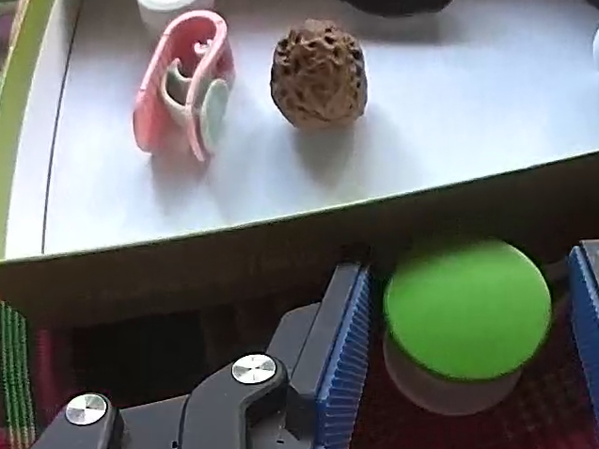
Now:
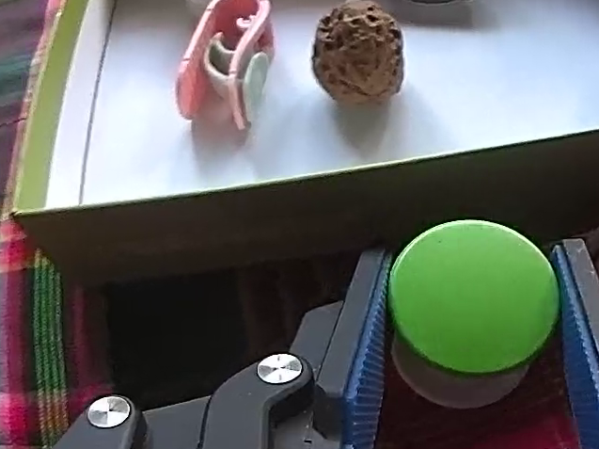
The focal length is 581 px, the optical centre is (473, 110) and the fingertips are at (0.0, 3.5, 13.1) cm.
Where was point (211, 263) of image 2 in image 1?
[173, 305]
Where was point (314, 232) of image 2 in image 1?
[277, 273]
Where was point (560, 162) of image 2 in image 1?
[537, 189]
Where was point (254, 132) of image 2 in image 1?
[214, 162]
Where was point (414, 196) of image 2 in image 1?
[380, 233]
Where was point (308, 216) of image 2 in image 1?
[271, 256]
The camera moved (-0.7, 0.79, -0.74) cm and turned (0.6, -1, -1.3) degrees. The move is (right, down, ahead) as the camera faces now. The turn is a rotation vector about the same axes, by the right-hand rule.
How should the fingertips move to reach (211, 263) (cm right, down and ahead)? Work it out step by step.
Same point in image 1: (173, 305)
Lens distortion: too large to triangulate
Depth by eye ≈ 12.9 cm
Right of the camera ≈ -6.4 cm
Down from the camera ≈ 3.8 cm
Offset = (right, down, depth) − fingertips = (-6.4, 3.8, 12.9) − (0.0, 3.5, 13.1) = (-6.4, 0.3, -0.2) cm
Is that point where the fingertips would close? no
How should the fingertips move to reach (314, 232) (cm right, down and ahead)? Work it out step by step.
Same point in image 1: (277, 273)
Lens distortion: too large to triangulate
Depth by eye ≈ 13.1 cm
Right of the camera ≈ -3.7 cm
Down from the camera ≈ 2.9 cm
Offset = (right, down, depth) − fingertips = (-3.7, 2.9, 13.1) − (0.0, 3.5, 13.1) = (-3.7, -0.6, 0.0) cm
Is that point where the fingertips would close? maybe
